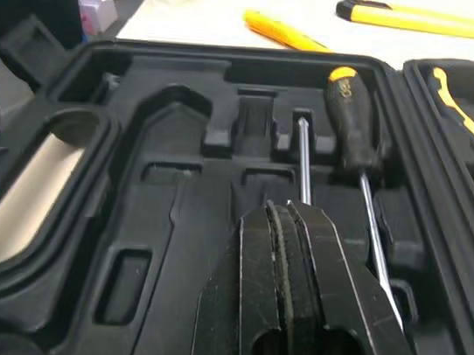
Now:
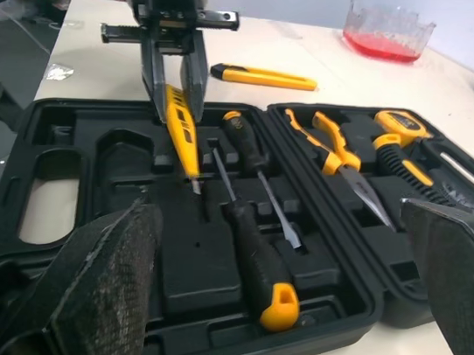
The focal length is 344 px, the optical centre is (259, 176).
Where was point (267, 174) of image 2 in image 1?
[375, 183]
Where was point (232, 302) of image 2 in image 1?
out of view
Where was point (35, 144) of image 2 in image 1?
[60, 100]
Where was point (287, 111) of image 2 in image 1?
[436, 72]
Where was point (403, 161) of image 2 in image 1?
out of view
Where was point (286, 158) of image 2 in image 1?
[416, 158]
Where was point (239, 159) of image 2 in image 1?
[335, 149]
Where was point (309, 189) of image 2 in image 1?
[448, 229]
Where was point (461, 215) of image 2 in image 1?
out of view
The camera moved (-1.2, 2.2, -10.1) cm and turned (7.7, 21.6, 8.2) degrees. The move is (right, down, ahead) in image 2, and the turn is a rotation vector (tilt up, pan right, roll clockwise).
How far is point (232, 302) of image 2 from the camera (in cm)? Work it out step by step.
In image 1: out of view, so can't triangulate
Depth by eye ≈ 17.7 cm
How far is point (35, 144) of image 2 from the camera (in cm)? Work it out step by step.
In image 1: (60, 100)
Lens distortion: small
Corrected for the turn = (60, 100) rotated by (-7.7, -21.6, -8.2) degrees = (-179, 179)
Disparity in x = -179 - 35 = -214 px
Pixels from centre = -179 - 259 = -438 px
Depth = (focal length × move right - pixels from centre × move ahead) / disparity = (344 × (-1.2) - (-438) × (-10.1)) / (-214) = (-412.8 - 4423.8) / (-214) = -4836.6 / (-214) = 22.6 cm
